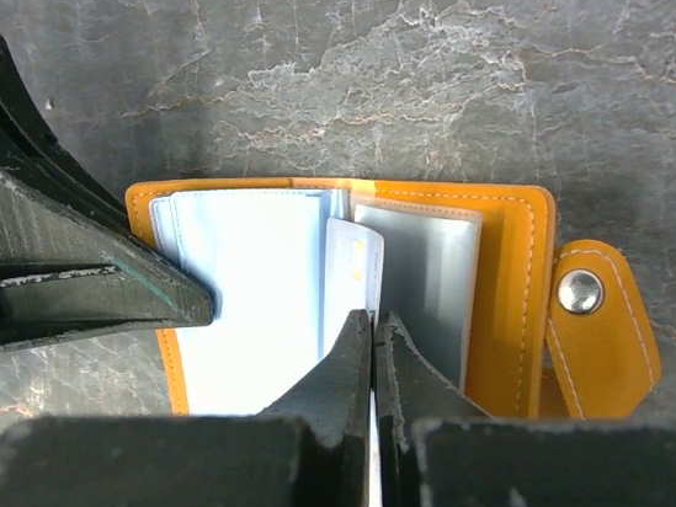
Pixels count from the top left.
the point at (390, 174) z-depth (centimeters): 17
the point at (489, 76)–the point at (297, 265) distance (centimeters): 9
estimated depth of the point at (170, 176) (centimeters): 22
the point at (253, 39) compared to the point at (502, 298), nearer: point at (502, 298)
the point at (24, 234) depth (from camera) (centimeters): 18
